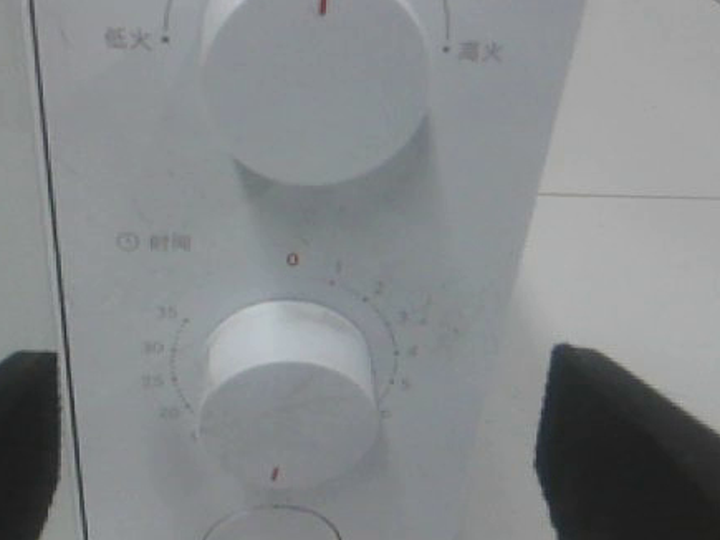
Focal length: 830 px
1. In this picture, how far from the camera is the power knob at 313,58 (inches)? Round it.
about 5 in
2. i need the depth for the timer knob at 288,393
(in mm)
about 165 mm
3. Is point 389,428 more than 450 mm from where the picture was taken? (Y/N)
N
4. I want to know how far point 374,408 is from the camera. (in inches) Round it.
about 7 in
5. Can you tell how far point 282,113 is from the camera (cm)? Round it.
about 13 cm
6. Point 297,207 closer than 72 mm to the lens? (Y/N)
N
